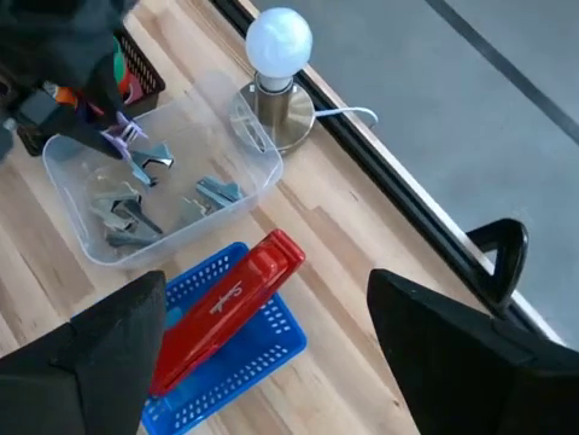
In the pointing direction, the distance still to close between the jaws and the blue perforated plastic basket at pixel column 258, row 351 is 222 mm.
The separation between the fingertips and the long glossy red stapler at pixel column 223, row 307 measures 203 mm.
The lateral move that lines the hand up with the round white lamp at pixel column 279, row 44 is 24 mm to the right.
To be level with the round white lamp at pixel column 279, row 44, the gripper must still advance 268 mm.
